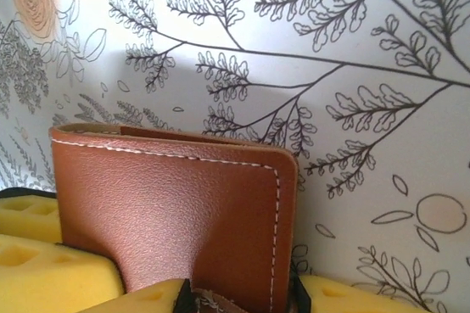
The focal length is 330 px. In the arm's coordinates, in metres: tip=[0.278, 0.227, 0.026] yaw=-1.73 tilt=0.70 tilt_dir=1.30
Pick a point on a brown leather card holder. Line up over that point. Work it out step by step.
Brown leather card holder: at (176, 204)
Spot straight below the gripper: (241, 292)
Offset right in the image ≈ -0.015 m
Offset up in the image ≈ 0.026 m
Image right, in the arm's axes = (cos(yaw), sin(yaw)) = (cos(-1.73), sin(-1.73)) = (-0.159, -0.987)
Image up, in the arm's axes = (-sin(yaw), cos(yaw)) = (0.987, -0.159)
Move = offset right × image right + offset up × image up = -0.015 × (-0.159, -0.987) + 0.026 × (0.987, -0.159) = (0.028, 0.011) m
Goal = tip + move = (0.278, 0.227) + (0.028, 0.011) = (0.306, 0.238) m
Length of the move = √(0.028² + 0.011²) = 0.030 m
Already lined up (within 0.02 m)? 0.030 ≥ 0.02, so no
